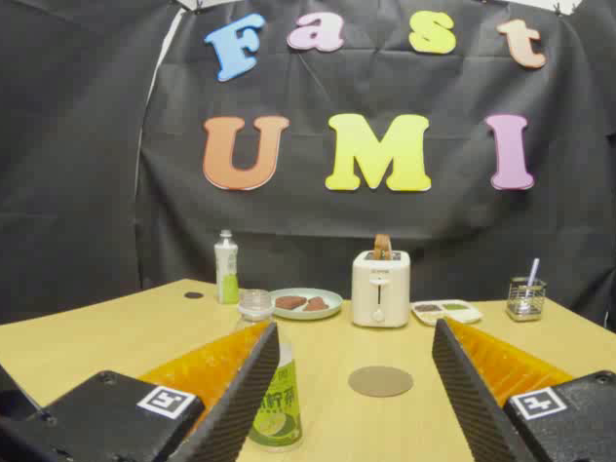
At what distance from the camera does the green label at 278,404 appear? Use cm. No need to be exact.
23 centimeters
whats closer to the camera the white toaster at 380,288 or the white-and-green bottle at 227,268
the white toaster
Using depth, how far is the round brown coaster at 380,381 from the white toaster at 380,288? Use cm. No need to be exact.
26 centimeters
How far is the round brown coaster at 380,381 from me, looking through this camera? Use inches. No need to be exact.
15 inches
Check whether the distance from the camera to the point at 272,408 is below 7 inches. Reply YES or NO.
NO
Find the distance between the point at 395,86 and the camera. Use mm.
917 millimeters
